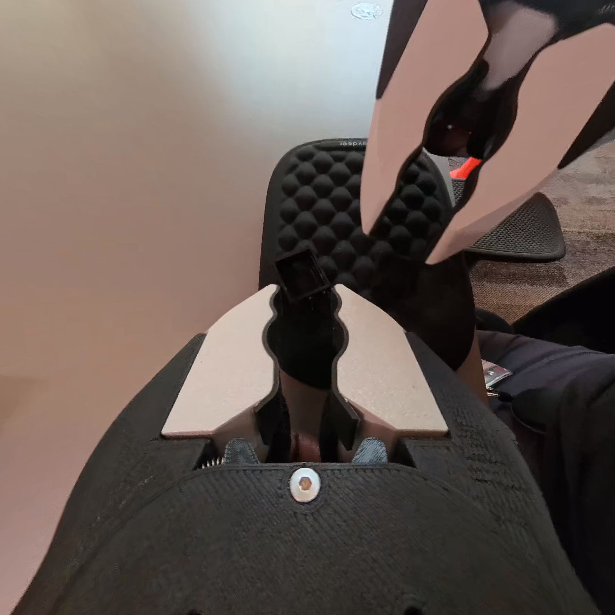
Of point (289, 103) and point (237, 313), the one with the larger depth is point (289, 103).
The distance between the lens and point (218, 367) is 80 mm.
Along the camera's viewing axis, point (255, 171) is 209 mm out.
The z-distance from the camera to point (131, 338) is 160 mm.
Relative to the camera, point (421, 176) sits at a depth of 175 mm.
From the lens, point (213, 153) is about 217 mm away.
